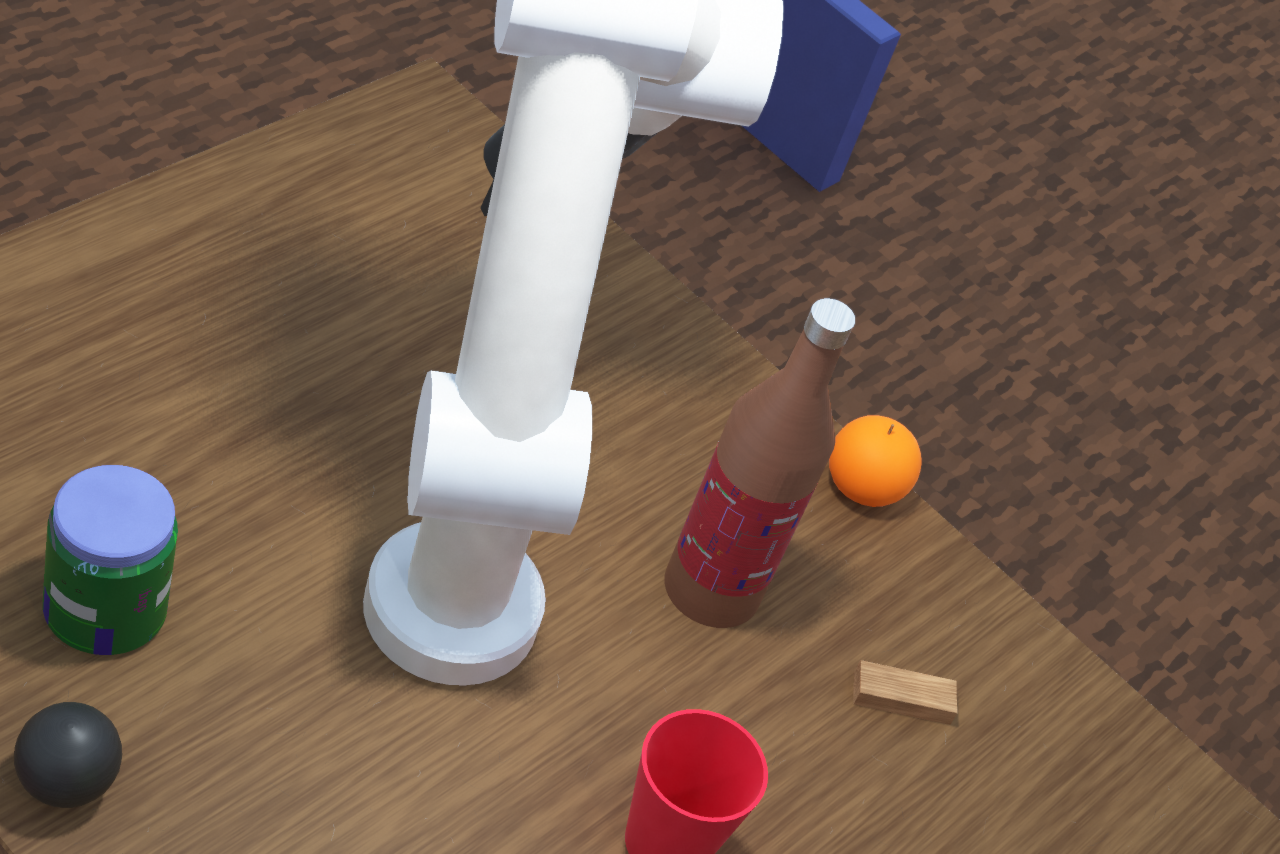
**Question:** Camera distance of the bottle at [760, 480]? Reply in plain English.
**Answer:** Its depth is about 148 cm.

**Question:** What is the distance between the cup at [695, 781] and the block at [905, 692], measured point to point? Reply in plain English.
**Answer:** About 20 cm.

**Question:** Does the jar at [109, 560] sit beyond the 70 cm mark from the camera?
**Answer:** Yes.

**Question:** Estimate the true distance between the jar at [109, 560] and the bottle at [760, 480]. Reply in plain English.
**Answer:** I'd say 44 cm.

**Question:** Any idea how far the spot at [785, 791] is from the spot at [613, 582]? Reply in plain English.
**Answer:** It's about 21 cm.

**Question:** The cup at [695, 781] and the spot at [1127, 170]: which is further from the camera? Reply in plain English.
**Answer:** The spot at [1127, 170], by depth.

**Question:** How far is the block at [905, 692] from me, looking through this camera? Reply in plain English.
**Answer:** 158 cm from the camera.

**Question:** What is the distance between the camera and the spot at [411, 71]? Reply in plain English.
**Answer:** 193 cm.

